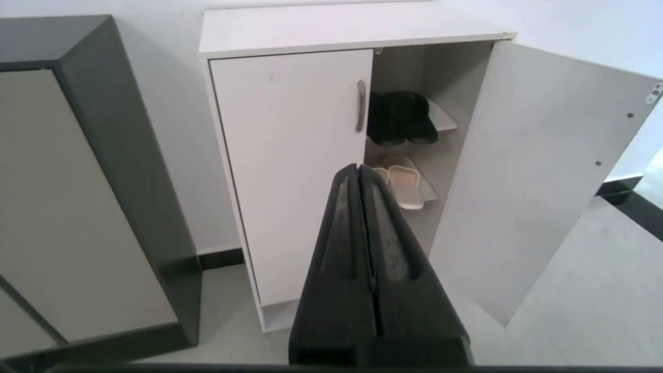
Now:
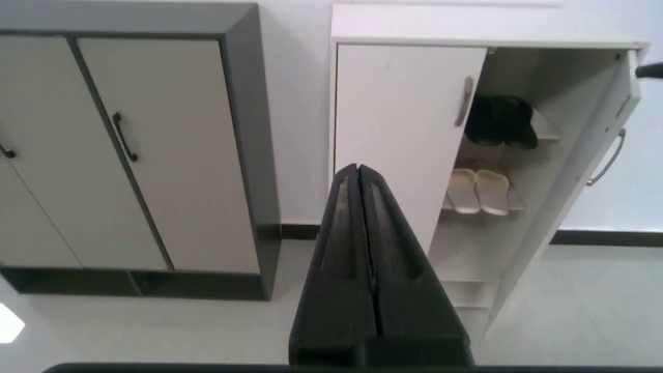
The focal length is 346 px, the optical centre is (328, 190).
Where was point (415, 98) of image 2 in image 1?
[309, 109]
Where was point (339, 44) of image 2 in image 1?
[210, 60]
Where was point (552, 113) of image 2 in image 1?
[447, 103]
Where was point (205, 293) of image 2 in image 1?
[116, 357]
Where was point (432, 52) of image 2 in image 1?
[316, 58]
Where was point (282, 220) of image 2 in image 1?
[197, 250]
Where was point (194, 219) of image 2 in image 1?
[78, 281]
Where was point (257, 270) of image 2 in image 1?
[172, 317]
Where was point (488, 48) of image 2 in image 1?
[374, 49]
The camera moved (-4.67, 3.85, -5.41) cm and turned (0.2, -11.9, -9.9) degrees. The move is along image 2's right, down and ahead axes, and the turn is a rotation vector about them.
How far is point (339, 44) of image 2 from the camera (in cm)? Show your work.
Match in image 1: (210, 60)
Lens distortion: small
Corrected for the turn = (210, 60) rotated by (-0.2, 11.9, 9.9) degrees = (308, 55)
Parallax in x = 308 - 339 = -31 px
Pixels from centre = 308 - 328 = -20 px
Depth = (focal length * move right - pixels from centre * move ahead) / parallax = (346 * (-4.67) - (-20) * (-5.41)) / (-31) = (-1615.82 - 108.2) / (-31) = -1724.02 / (-31) = 55.6 cm
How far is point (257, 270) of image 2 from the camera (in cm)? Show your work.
Match in image 1: (172, 317)
Lens distortion: small
Corrected for the turn = (172, 317) rotated by (-0.2, 11.9, 9.9) degrees = (234, 288)
Parallax in x = 234 - 257 = -23 px
Pixels from centre = 234 - 328 = -94 px
Depth = (focal length * move right - pixels from centre * move ahead) / parallax = (346 * (-4.67) - (-94) * (-5.41)) / (-23) = (-1615.82 - 508.54) / (-23) = -2124.36 / (-23) = 92.4 cm
